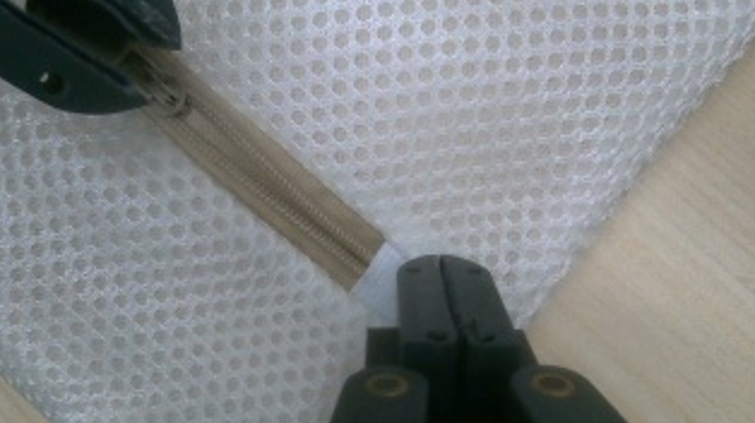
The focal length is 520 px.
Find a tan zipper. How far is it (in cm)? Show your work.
Position in the image: (217, 135)
Endpoints: (227, 187), (269, 137)
Size in pixels = sqrt((269 - 227)^2 + (187 - 137)^2) = 65 px
Physical size: about 1.4 cm
Depth = focal length * physical size / size in pixels = 520 * 1.4 / 65 = 11.2 cm
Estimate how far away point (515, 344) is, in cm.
6.7
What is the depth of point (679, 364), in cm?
11.0
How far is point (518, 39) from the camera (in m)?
0.106
